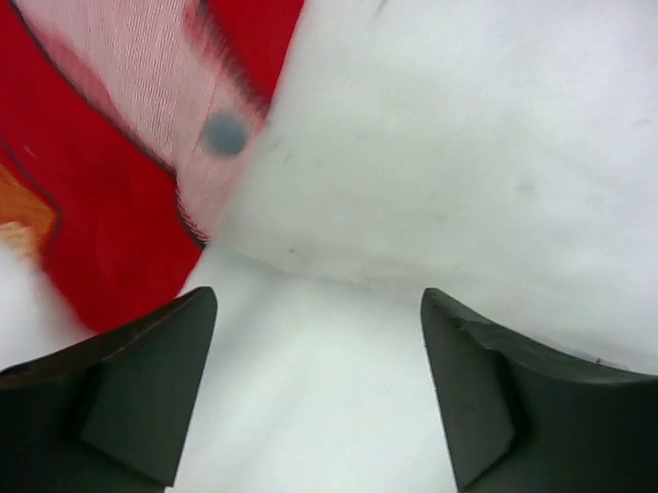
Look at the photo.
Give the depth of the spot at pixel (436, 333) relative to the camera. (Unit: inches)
5.1 in.
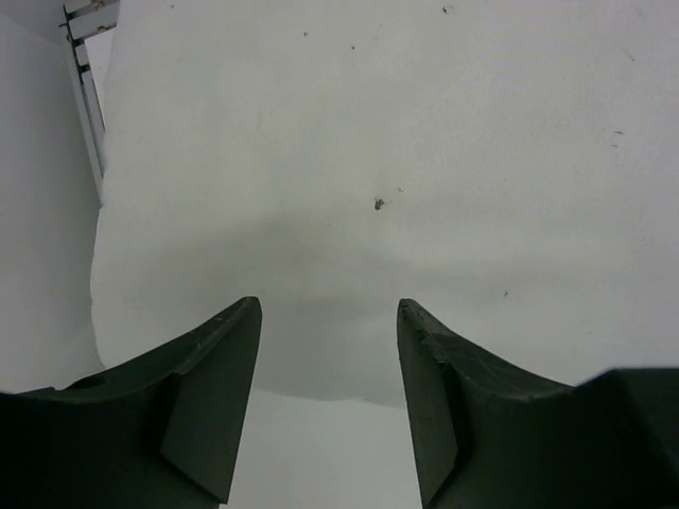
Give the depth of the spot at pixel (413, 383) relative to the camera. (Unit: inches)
4.5 in.
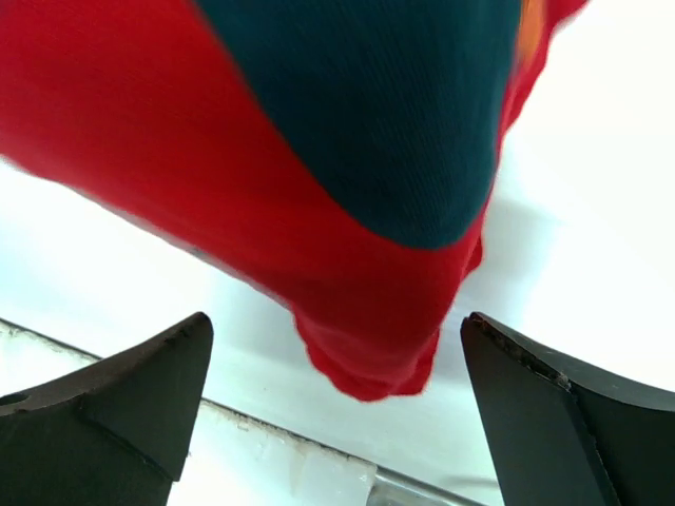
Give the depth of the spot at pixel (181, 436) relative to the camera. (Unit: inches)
4.6 in.
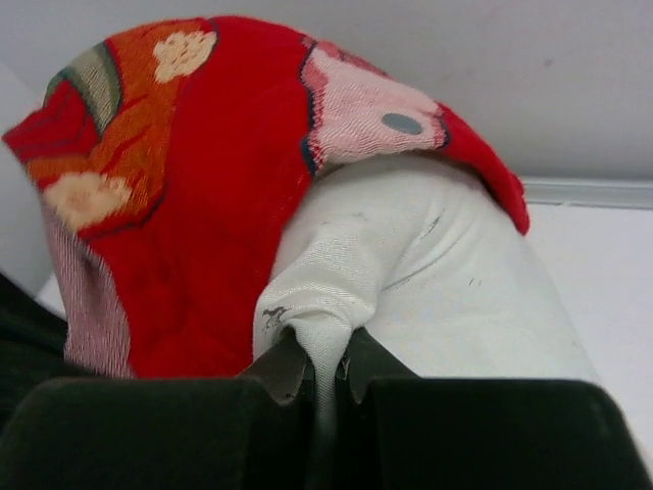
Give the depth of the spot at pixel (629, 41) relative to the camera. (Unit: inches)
14.6 in.
